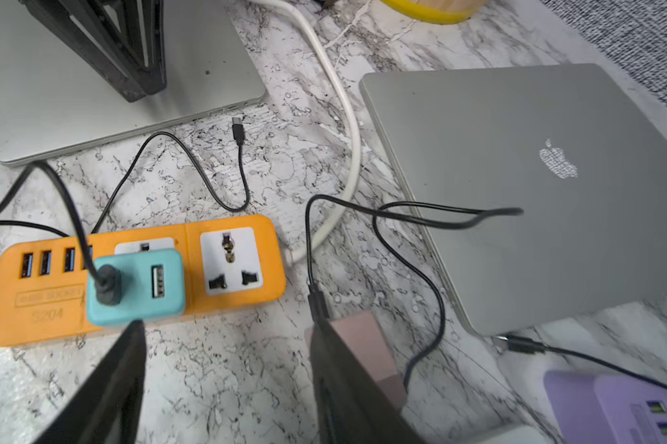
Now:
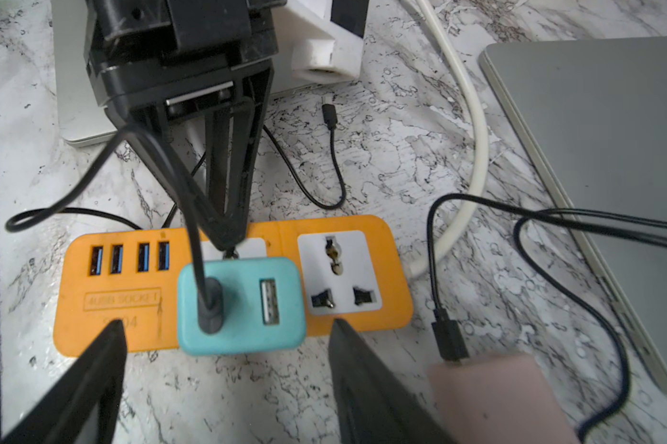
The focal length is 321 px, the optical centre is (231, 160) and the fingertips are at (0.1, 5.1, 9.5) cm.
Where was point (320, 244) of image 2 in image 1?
[218, 239]
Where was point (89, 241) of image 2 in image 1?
[20, 249]
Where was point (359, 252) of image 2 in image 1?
[248, 244]
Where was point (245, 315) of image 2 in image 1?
[138, 292]
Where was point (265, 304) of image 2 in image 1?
[155, 283]
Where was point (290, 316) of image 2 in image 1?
[172, 290]
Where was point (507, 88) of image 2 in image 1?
[376, 108]
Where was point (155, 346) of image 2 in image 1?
[77, 331]
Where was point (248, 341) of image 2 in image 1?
[139, 311]
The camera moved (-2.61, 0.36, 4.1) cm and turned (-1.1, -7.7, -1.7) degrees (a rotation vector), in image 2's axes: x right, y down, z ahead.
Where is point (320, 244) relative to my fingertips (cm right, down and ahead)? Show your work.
Match in image 1: (218, 239)
Lens distortion: small
Without the rotation = (218, 239) rotated by (1.1, 7.7, 1.7) degrees = (259, 233)
Disparity in x = 259 - 320 = -61 px
Pixels from centre = 259 - 231 = 28 px
Depth = (focal length * move right - pixels from centre * move ahead) / disparity = (321 * (-2.61) - 28 * 4.1) / (-61) = (-837.81 - 114.8) / (-61) = -952.61 / (-61) = 15.6 cm
Right of the camera ~ 4.3 cm
Down from the camera ~ 3.8 cm
Offset = (right, down, depth) - fingertips = (4.3, 3.8, 15.6) - (0.1, 5.1, 9.5) = (4.2, -1.3, 6.1) cm
Between the fingers? no
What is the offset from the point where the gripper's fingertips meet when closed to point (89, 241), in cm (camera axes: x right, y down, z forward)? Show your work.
Match in image 1: (20, 249)
Lens distortion: small
Without the rotation = (20, 249) rotated by (1.1, 7.7, 1.7) degrees = (76, 231)
Disparity in x = 76 - 89 = -13 px
Pixels from centre = 76 - 231 = -155 px
Depth = (focal length * move right - pixels from centre * move ahead) / disparity = (321 * (-2.61) - (-155) * 4.1) / (-13) = (-837.81 - (-635.5)) / (-13) = -202.31 / (-13) = 15.6 cm
Right of the camera ~ -6.9 cm
Down from the camera ~ 3.6 cm
Offset = (right, down, depth) - fingertips = (-6.9, 3.6, 15.6) - (0.1, 5.1, 9.5) = (-7.0, -1.5, 6.1) cm
Between the fingers? no
